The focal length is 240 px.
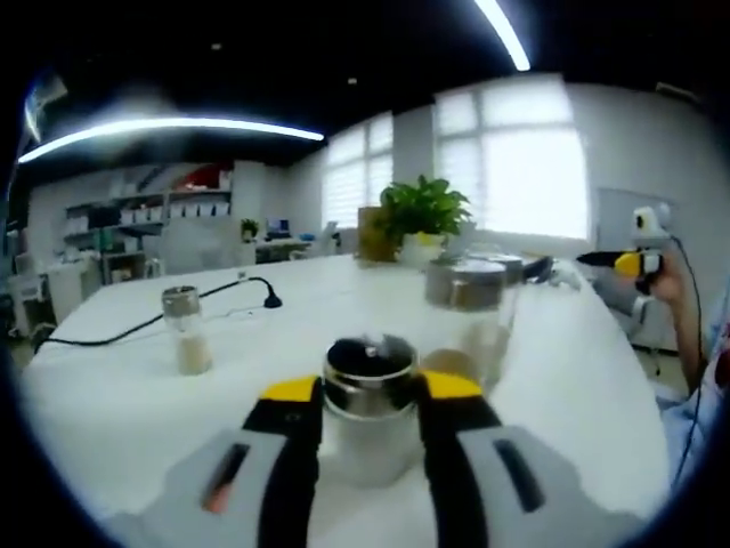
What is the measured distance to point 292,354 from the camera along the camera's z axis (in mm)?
259

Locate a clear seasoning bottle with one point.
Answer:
[368,400]

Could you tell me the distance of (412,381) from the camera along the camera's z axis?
0.092 metres

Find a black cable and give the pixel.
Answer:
(273, 301)

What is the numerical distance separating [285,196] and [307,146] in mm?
1309

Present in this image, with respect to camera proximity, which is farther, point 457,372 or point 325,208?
point 325,208

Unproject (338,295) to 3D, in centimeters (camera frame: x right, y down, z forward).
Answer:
(-7.4, 5.3, 52.6)

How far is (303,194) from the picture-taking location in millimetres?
4793

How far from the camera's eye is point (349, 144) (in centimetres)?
363.9

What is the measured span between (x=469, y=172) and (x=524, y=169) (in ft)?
2.074

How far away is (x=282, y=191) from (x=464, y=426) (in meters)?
5.772

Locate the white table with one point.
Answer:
(114,422)

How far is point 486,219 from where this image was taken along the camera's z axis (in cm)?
224.1

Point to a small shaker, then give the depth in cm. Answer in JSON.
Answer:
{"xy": [186, 331], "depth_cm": 18.1}

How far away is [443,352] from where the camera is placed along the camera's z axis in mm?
136

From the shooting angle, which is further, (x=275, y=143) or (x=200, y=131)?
(x=275, y=143)

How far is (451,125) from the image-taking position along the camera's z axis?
2.321 meters

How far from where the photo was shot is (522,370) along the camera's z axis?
8.26 inches

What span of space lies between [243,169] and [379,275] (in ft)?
16.614

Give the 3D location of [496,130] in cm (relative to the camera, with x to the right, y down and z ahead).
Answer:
(133.2, -149.3, 195.5)
